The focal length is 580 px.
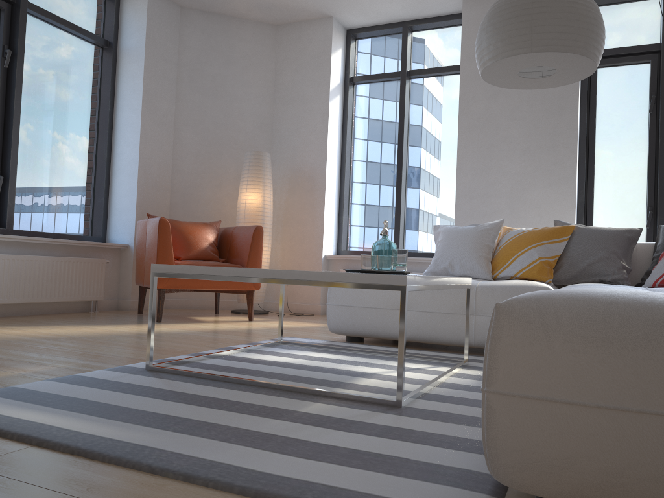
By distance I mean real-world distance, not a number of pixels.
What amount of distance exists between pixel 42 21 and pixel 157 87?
3.49 feet

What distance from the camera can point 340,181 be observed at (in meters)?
6.03

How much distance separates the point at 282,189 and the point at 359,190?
816 millimetres

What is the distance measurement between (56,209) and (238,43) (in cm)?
245

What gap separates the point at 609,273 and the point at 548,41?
1.64 m

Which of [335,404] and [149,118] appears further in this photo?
[149,118]

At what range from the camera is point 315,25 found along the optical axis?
5.86 meters

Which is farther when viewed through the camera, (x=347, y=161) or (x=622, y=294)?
(x=347, y=161)

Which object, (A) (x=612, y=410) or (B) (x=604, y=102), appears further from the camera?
(B) (x=604, y=102)

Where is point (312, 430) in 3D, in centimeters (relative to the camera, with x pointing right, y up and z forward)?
(-5, -50, 157)

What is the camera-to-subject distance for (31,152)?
15.7ft

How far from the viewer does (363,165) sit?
6.07m

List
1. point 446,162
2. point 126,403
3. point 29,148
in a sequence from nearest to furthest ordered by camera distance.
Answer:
1. point 126,403
2. point 29,148
3. point 446,162

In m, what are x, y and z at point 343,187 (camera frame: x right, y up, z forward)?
(0.12, 0.64, 6.02)

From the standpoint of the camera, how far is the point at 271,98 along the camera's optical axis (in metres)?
6.02

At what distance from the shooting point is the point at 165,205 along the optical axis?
5.59 meters

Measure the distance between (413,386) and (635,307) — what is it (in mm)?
1303

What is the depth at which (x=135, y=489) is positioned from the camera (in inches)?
45.1

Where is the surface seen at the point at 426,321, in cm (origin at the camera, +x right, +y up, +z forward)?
(55, -42, 335)

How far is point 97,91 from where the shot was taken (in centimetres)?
539

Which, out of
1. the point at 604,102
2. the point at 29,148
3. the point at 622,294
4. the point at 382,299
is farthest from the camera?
the point at 604,102

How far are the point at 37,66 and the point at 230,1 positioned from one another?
188 cm

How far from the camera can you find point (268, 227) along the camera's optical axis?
5467mm
